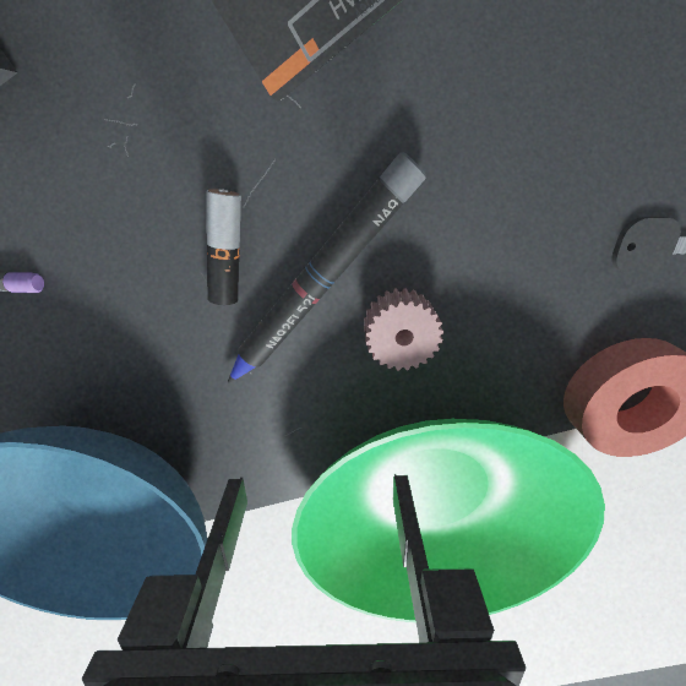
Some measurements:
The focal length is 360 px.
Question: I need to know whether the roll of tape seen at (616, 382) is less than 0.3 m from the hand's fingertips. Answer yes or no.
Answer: Yes.

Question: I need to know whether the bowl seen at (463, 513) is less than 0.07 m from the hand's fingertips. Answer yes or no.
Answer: No.

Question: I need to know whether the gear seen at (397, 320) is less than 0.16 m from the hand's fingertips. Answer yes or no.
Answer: Yes.

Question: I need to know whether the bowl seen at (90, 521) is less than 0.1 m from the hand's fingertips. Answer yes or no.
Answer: No.

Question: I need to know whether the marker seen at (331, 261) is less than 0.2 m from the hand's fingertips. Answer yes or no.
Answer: Yes.

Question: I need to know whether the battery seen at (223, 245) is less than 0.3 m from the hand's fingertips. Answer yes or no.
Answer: Yes.

